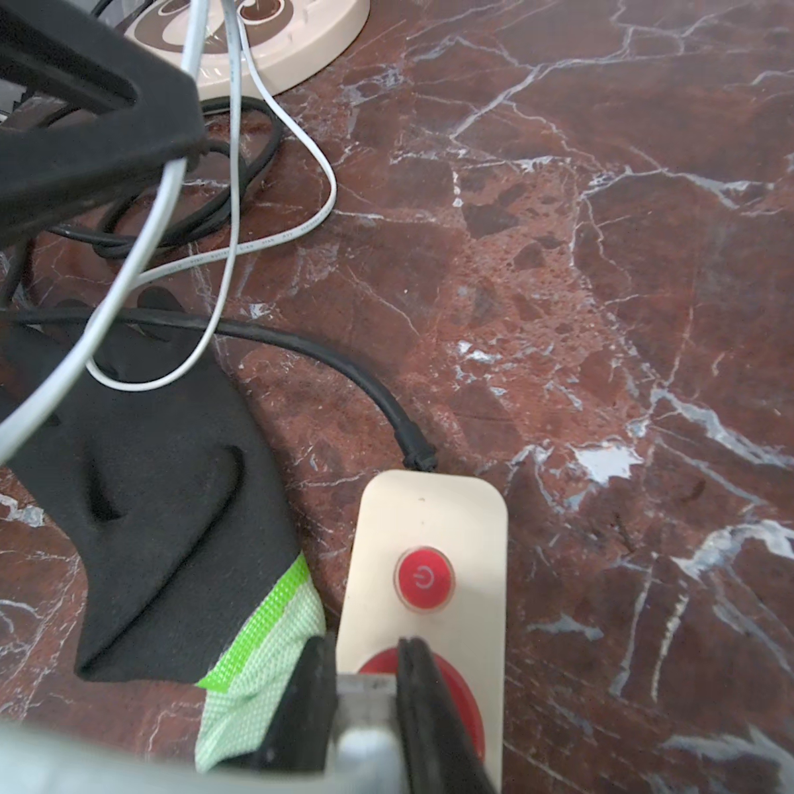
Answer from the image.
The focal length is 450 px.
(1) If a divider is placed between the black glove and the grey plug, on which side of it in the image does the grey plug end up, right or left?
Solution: Right.
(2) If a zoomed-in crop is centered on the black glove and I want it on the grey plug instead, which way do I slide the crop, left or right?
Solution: Right.
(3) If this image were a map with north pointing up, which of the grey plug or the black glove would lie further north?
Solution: The black glove.
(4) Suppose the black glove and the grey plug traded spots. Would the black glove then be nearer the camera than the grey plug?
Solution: Yes.
